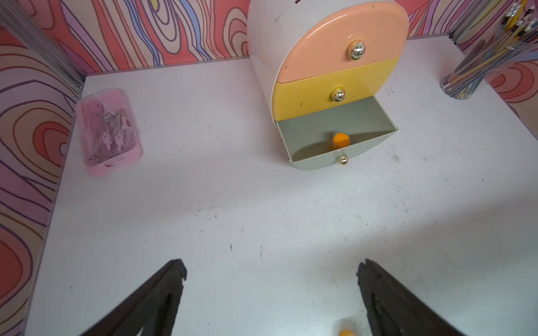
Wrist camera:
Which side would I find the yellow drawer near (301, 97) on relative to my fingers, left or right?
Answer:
right
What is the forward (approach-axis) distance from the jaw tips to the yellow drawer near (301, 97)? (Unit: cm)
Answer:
25.5
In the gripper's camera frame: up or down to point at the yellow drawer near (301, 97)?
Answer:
up
